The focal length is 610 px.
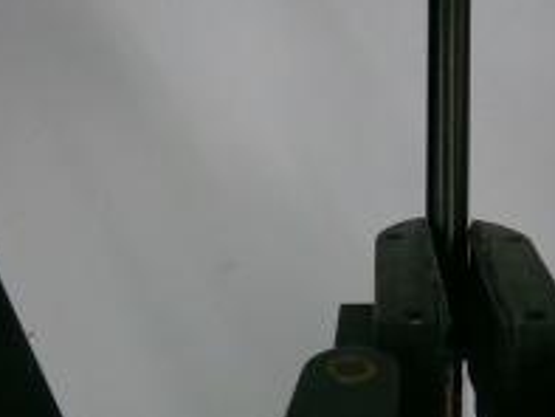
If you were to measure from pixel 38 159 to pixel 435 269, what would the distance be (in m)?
0.194

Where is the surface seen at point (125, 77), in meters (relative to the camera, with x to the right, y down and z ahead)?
(-0.054, -0.048, 0.241)

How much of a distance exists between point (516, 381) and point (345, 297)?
0.134 metres

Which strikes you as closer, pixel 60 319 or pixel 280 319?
pixel 280 319

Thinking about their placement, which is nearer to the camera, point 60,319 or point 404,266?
point 404,266

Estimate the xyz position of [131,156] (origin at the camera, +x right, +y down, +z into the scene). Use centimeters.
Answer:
(-5.1, -1.8, 23.4)

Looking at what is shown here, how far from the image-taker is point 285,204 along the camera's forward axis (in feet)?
0.705

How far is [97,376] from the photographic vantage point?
22.0 cm

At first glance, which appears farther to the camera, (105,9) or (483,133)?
(105,9)

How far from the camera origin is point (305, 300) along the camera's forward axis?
206mm

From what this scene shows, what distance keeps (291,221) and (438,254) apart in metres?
0.126

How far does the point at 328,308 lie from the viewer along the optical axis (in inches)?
8.01

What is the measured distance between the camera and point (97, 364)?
0.725 ft

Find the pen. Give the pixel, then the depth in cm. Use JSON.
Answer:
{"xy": [449, 66], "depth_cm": 8.3}

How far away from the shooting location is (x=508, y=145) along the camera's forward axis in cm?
19.9

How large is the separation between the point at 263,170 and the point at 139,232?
0.049 metres

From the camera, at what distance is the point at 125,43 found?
24.4cm

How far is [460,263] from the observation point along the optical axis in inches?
3.55
